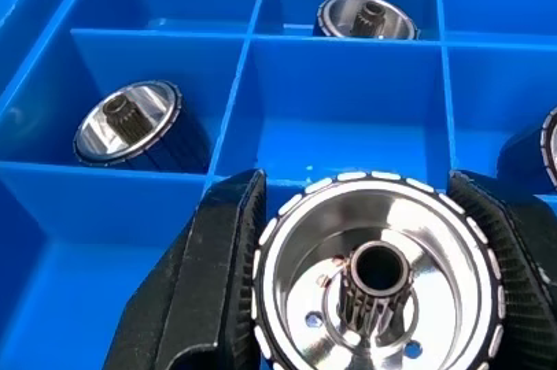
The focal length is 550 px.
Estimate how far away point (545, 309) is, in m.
0.064
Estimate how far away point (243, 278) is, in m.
0.073
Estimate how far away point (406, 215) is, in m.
0.084
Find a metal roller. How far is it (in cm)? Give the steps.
Location: (379, 302)
Edge pixels: (254, 300), (504, 300)
Size in pixels = 504 − 254 = 250 px
Actual size ≈ 3.4 cm
Distance from the camera = focal length × actual size / size in pixels = 550 × 3.4 / 250 = 7.5 cm
